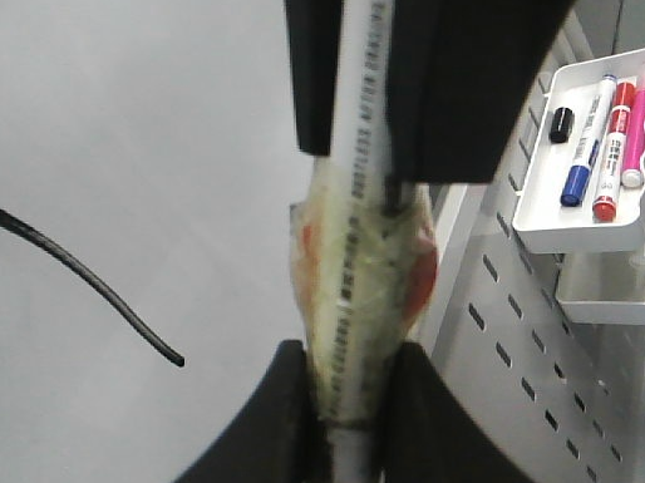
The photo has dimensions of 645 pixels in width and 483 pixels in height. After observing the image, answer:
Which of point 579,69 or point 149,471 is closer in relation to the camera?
point 149,471

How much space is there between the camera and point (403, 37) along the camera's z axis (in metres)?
0.082

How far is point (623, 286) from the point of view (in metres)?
0.474

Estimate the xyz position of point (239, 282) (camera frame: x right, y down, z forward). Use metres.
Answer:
(-0.033, 0.016, 0.245)

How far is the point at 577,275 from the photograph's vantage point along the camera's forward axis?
0.497 metres

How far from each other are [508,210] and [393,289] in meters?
0.375

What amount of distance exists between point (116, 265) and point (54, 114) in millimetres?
51

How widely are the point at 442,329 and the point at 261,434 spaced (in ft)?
0.953

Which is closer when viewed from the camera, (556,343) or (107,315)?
(107,315)

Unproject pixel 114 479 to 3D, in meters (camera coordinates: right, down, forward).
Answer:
(-0.064, 0.074, 0.201)

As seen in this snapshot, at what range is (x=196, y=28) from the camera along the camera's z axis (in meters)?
0.242

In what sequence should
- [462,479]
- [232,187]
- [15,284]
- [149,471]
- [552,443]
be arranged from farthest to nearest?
[552,443]
[232,187]
[149,471]
[15,284]
[462,479]

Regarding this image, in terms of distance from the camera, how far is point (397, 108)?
0.285ft

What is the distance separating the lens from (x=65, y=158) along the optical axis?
0.654 ft

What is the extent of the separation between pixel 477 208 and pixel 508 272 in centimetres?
6.9

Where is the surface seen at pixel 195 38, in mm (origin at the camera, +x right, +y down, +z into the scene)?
(-50, -79, 241)

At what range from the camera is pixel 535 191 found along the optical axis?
1.547 feet

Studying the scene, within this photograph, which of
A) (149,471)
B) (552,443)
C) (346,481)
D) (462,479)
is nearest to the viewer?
(462,479)

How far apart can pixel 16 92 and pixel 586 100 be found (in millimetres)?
470

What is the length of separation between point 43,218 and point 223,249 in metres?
0.068

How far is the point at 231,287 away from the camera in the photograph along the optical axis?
0.794 ft

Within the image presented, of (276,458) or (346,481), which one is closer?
(276,458)

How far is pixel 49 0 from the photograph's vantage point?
200 millimetres
